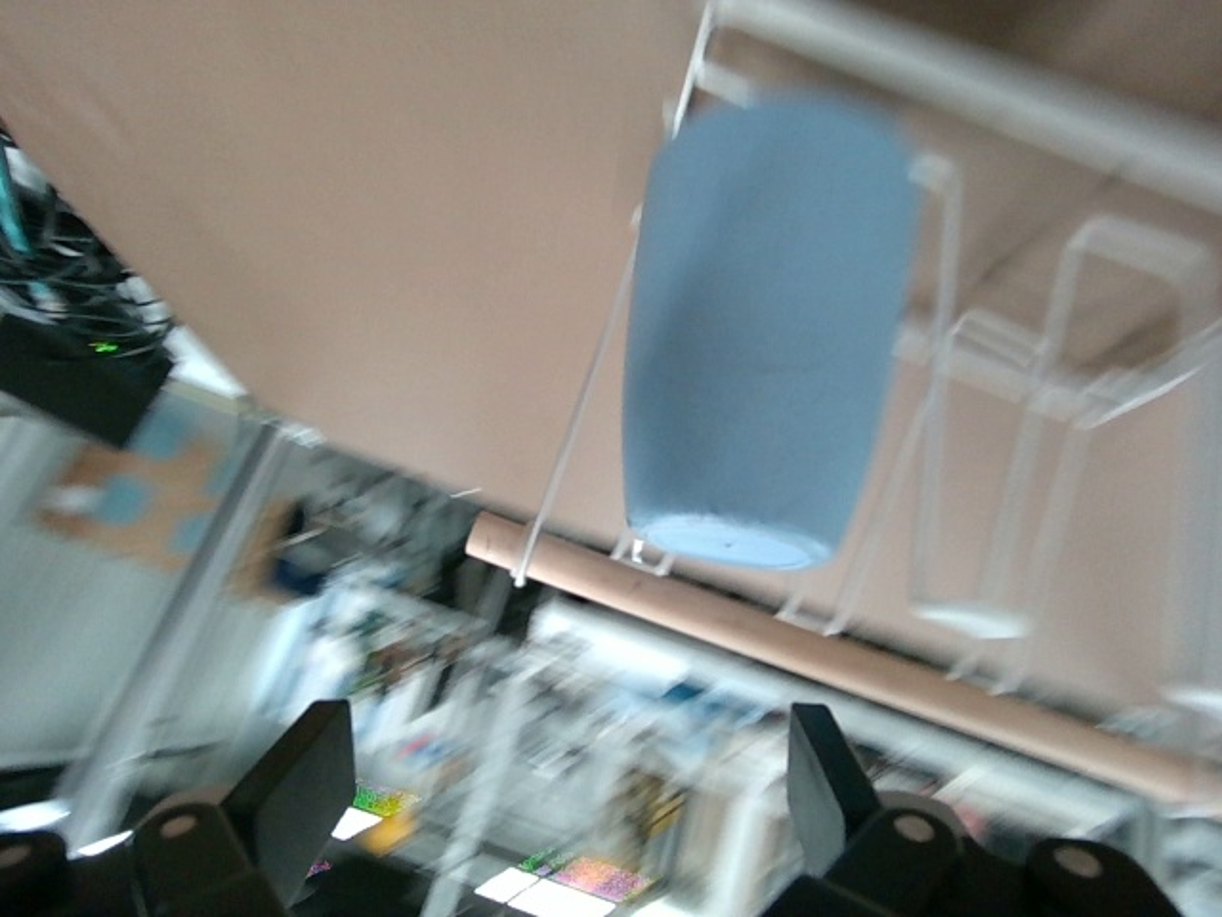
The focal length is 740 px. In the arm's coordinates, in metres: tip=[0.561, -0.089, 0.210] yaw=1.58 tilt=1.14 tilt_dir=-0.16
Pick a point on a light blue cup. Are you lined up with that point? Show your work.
Light blue cup: at (764, 335)
Where the gripper would land, going straight down: (643, 528)
Gap right in the picture ≈ 0.014 m
Gap up in the picture ≈ 0.033 m
Picture right, in the arm's axes = (cos(yaw), sin(yaw)) = (cos(1.58), sin(1.58)) = (-0.009, 1.000)
Picture up, in the arm's axes = (-sin(yaw), cos(yaw)) = (-1.000, -0.009)
Move = gap right * picture right + gap up * picture up = 0.014 * (-0.009, 1.000) + 0.033 * (-1.000, -0.009) = (-0.033, 0.014) m
Goal = tip + move = (0.561, -0.089) + (-0.033, 0.014) = (0.528, -0.075) m
Distance to move = sqrt((-0.033)^2 + 0.014^2) = 0.036 m
Lined up (within 0.02 m)? 0.036 >= 0.02, so no
